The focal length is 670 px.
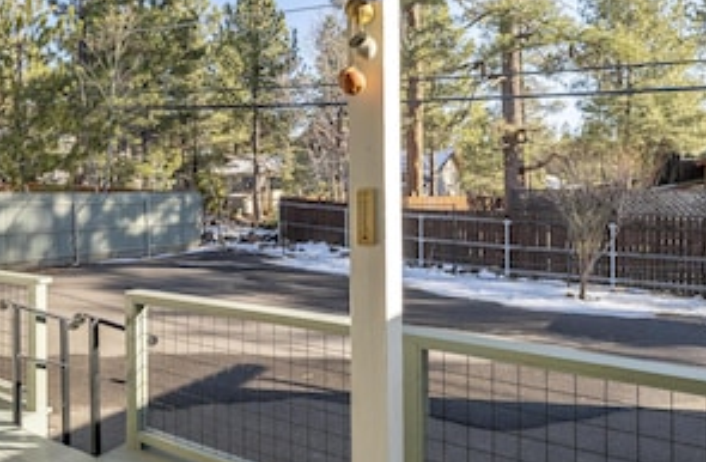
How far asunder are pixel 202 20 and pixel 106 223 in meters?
8.00

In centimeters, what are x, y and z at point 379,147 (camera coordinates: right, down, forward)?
(5, -21, 169)

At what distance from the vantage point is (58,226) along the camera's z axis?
1305cm

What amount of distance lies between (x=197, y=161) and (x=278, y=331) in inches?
573

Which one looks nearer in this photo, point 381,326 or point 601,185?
point 381,326

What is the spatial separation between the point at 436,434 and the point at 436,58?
12067 mm

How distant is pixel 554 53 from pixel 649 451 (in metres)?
12.8

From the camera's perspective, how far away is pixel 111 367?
18.2 feet

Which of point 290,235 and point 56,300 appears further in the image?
point 290,235

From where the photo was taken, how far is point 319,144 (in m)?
19.8

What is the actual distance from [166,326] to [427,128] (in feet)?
41.6

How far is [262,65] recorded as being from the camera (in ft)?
65.2

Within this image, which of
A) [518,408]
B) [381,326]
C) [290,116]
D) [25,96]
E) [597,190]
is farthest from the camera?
[290,116]

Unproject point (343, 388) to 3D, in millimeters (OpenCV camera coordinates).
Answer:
(-109, 1162, 5161)

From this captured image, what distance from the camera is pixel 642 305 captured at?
10.2 metres

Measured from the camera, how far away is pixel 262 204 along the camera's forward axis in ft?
82.1

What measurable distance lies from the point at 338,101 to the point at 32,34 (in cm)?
737

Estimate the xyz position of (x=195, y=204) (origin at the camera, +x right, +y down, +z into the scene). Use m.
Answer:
(-4.09, -0.69, 16.76)

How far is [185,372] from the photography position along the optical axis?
18.2 ft

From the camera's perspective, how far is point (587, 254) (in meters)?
10.9

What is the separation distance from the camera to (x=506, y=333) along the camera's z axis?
7699 mm

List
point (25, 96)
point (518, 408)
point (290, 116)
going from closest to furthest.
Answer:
point (518, 408) → point (25, 96) → point (290, 116)

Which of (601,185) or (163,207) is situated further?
(163,207)
